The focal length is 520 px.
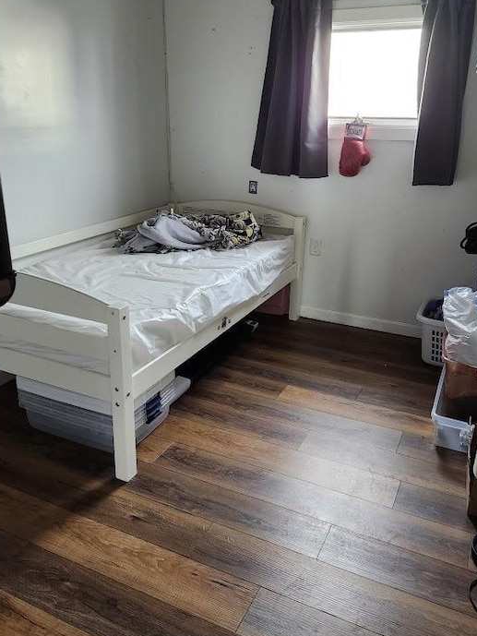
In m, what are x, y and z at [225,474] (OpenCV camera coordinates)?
(-0.05, 0.59, 1.99)

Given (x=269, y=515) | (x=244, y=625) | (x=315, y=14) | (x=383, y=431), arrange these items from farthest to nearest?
(x=315, y=14), (x=383, y=431), (x=269, y=515), (x=244, y=625)

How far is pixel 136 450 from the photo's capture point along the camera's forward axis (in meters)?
2.09

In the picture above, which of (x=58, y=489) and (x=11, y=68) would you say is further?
(x=11, y=68)

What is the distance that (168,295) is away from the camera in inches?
84.8

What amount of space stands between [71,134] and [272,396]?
5.72 ft

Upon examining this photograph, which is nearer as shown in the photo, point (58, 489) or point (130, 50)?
point (58, 489)

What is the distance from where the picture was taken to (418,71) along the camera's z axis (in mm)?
2675

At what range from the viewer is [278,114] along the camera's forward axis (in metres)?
3.01

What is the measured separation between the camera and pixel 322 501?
1854 mm

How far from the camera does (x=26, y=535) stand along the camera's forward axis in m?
1.68

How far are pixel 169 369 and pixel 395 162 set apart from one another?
1849 mm

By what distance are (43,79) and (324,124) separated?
1.53 meters

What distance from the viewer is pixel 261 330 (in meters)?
3.33

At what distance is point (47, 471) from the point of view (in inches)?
77.9

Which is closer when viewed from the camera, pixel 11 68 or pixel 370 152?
pixel 11 68

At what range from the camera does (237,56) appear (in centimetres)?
317

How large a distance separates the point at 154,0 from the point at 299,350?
236 cm

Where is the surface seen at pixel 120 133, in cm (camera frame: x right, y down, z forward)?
(-72, -112, 310)

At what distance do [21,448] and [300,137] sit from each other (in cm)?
219

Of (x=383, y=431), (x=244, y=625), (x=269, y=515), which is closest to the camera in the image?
(x=244, y=625)

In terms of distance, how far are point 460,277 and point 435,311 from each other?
0.27 meters

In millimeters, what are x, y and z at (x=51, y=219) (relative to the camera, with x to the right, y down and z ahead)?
(-981, -519, 2701)
